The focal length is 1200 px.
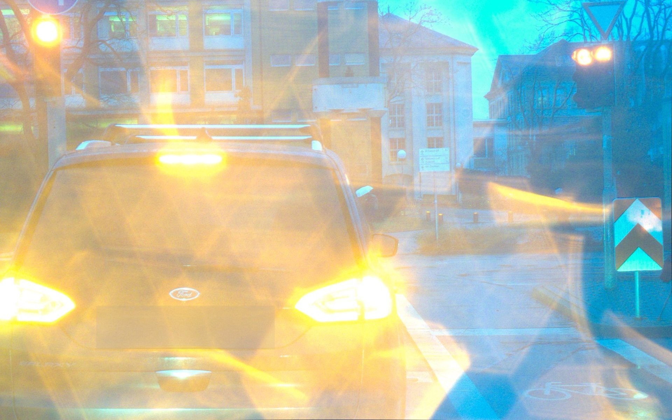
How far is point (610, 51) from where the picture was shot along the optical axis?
1238 cm

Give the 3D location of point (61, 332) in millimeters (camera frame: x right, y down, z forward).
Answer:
(-1095, 506, 4813)

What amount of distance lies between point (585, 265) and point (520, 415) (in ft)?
5.54

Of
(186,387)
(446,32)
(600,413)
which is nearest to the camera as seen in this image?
(186,387)

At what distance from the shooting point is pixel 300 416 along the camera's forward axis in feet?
15.4

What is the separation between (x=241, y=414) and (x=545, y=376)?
27.0 feet

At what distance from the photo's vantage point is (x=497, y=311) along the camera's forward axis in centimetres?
1256

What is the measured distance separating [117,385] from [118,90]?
8505 millimetres

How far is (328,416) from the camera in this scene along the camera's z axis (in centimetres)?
470

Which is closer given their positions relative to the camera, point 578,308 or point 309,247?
point 309,247

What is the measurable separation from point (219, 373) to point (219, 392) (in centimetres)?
8

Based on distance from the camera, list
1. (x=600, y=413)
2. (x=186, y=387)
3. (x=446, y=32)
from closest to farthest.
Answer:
(x=186, y=387) < (x=600, y=413) < (x=446, y=32)

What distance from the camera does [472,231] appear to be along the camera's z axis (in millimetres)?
12588

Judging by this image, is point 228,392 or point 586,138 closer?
point 228,392

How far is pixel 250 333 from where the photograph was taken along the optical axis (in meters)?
4.69

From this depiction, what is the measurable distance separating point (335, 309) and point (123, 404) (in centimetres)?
91

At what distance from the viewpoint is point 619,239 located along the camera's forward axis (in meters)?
12.5

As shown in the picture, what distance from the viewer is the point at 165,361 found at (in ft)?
15.4

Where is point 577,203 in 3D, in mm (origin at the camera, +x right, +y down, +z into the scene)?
(2556, -21, 12579)

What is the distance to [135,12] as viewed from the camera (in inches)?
501

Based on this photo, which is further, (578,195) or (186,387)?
(578,195)

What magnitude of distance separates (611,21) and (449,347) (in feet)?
17.5

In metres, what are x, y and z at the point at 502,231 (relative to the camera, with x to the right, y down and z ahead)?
(1.78, 0.27, 12.68)
